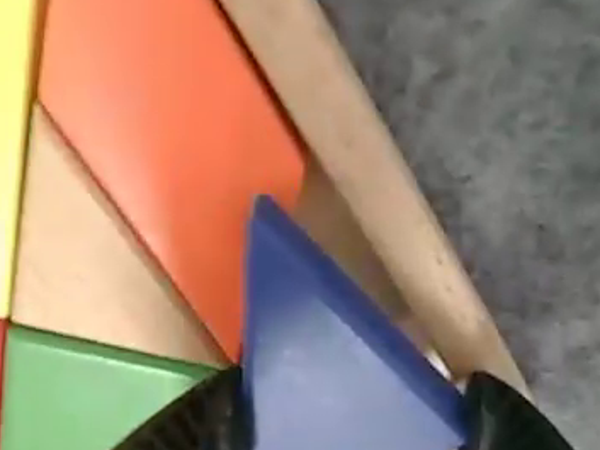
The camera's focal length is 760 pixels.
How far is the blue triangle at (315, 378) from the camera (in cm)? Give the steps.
Actual span ≈ 3.0 cm
Edges: (243, 377), (445, 380)
Span in the image = √((445 − 243)² + (380 − 377)²) = 202 px
Distance = focal length × actual span ÷ span in the image = 760 × 3.0 ÷ 202 = 11.3 cm
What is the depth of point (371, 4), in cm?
10.1
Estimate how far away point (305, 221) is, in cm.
11.4
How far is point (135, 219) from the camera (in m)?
0.105
